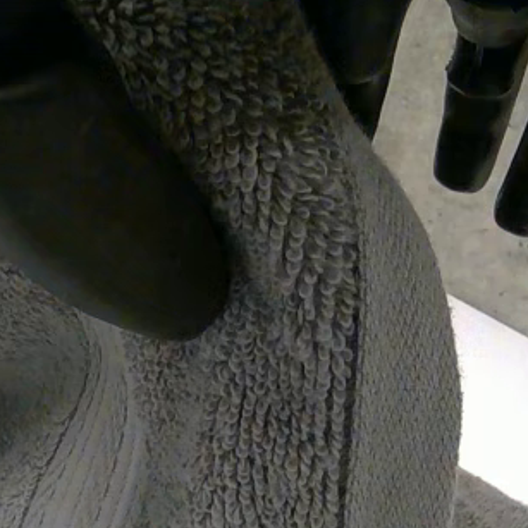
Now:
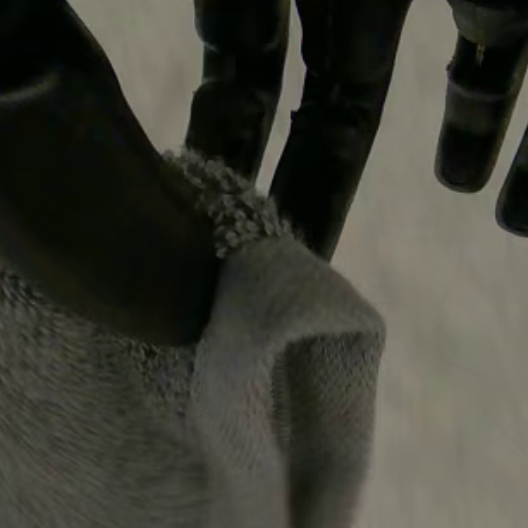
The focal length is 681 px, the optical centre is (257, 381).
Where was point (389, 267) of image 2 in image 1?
out of view
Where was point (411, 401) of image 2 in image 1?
out of view
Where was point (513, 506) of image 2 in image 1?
out of view
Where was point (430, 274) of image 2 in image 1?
out of view
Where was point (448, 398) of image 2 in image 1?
out of view
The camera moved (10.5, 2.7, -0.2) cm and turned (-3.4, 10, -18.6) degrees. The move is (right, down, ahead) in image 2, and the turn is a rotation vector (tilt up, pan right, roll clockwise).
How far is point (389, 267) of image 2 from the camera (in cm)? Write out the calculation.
Same point in image 1: out of view, so can't triangulate
Depth by eye ≈ 64.7 cm
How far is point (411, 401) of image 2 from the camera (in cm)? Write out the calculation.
Same point in image 1: out of view, so can't triangulate
Depth by eye ≈ 64.4 cm
